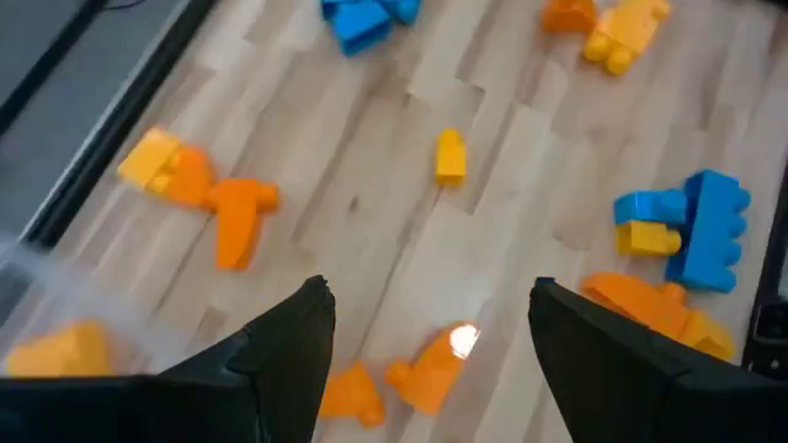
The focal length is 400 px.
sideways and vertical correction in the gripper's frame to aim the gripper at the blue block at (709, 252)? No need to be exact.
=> The alignment correction needed for the blue block at (709, 252) in gripper coordinates is 32 cm to the right and 11 cm down.
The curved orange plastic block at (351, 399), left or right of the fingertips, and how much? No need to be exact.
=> Roughly 5 cm to the left for the curved orange plastic block at (351, 399).
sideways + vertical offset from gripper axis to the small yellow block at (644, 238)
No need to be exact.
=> To center the small yellow block at (644, 238) on the tool axis, the gripper moves 25 cm to the right and 10 cm down.
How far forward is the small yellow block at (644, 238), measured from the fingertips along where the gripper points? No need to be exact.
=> Roughly 29 cm ahead of the tips.
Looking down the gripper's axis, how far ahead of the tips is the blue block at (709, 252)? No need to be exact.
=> Around 28 cm forward.
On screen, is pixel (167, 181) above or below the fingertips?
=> In the picture, pixel (167, 181) is above the fingertips.
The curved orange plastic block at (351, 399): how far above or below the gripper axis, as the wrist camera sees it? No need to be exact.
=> Should be 23 cm down.
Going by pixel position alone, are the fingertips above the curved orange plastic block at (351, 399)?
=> Yes.
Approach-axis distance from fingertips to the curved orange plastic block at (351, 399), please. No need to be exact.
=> Still 20 cm.
